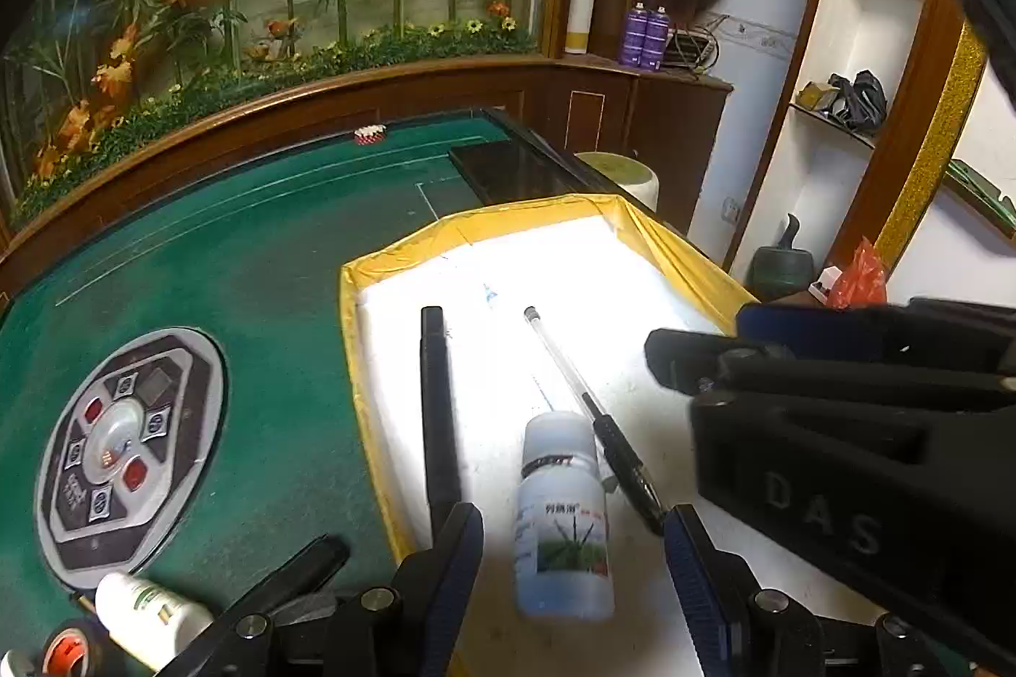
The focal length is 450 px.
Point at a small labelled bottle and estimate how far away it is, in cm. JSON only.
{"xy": [565, 535], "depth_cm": 14.0}
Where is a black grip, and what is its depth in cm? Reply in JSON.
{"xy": [622, 459], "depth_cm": 19.1}
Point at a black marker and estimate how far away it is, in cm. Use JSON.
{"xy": [438, 419], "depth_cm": 18.9}
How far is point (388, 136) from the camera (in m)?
0.446
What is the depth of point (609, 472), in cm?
19.0
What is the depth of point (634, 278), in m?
0.265
